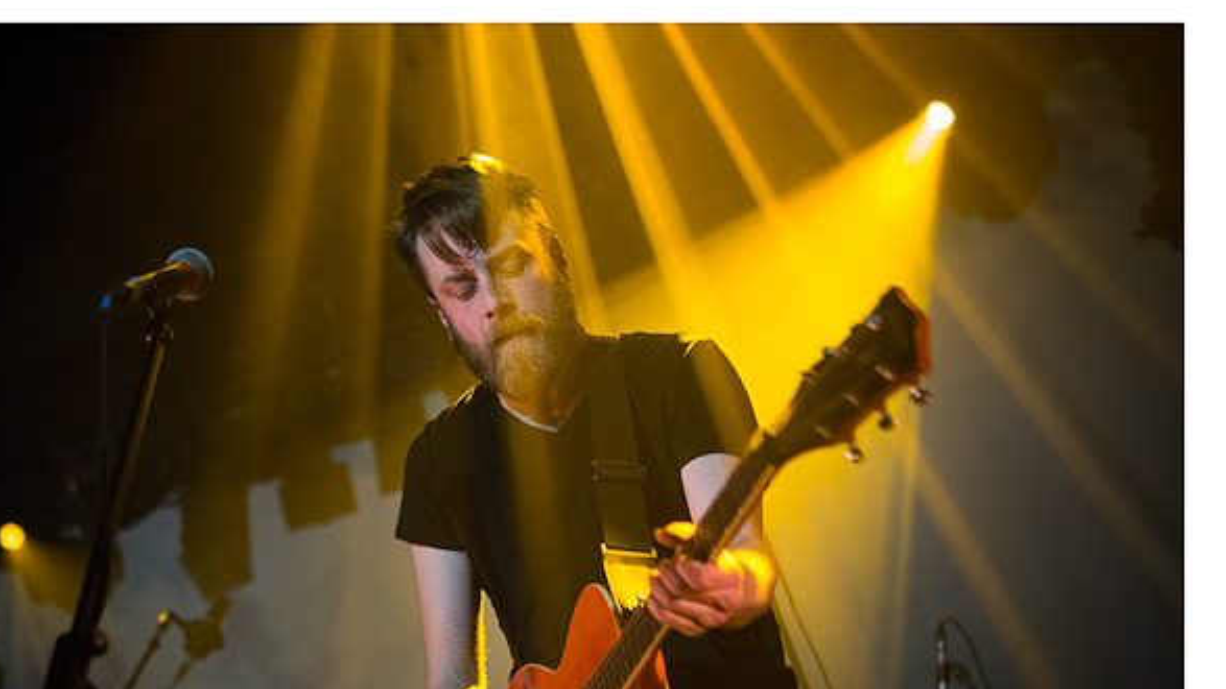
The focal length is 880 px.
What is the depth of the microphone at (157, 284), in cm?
207.6
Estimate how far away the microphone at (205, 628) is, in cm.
358.0
